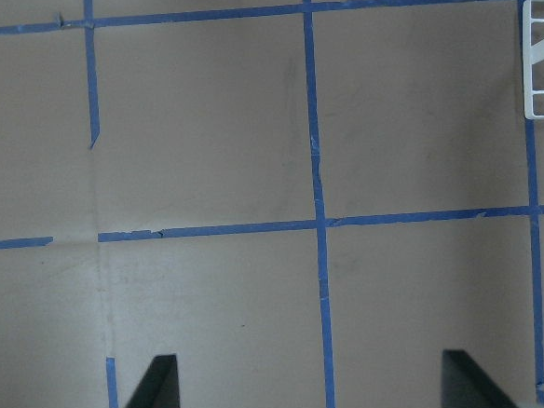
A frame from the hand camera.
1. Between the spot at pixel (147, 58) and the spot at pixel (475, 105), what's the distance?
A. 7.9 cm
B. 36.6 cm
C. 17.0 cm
B.
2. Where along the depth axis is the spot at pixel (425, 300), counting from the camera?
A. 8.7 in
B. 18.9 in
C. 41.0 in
B.
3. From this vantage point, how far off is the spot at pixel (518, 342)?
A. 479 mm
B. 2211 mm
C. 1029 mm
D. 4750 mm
A.
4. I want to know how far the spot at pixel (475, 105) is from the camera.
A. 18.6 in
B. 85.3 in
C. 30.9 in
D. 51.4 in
A.
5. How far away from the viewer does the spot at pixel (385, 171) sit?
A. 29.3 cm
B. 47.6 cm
B.
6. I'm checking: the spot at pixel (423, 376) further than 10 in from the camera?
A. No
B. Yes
B.
